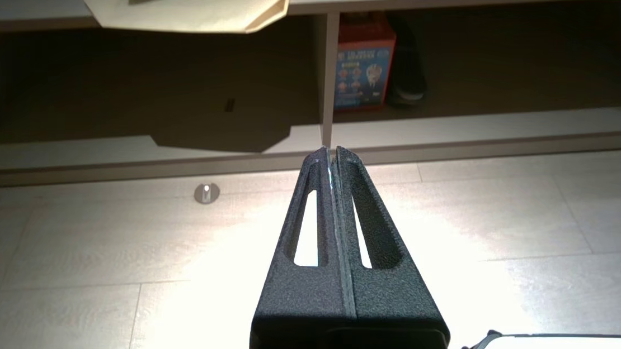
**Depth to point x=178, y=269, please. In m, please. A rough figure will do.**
0.75m

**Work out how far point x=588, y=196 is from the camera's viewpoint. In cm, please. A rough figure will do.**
83cm

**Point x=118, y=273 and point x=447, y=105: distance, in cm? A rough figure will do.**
83cm

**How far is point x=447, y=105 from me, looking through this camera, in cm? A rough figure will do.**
88cm

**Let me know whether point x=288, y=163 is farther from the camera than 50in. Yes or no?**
no

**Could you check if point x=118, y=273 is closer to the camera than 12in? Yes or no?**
no

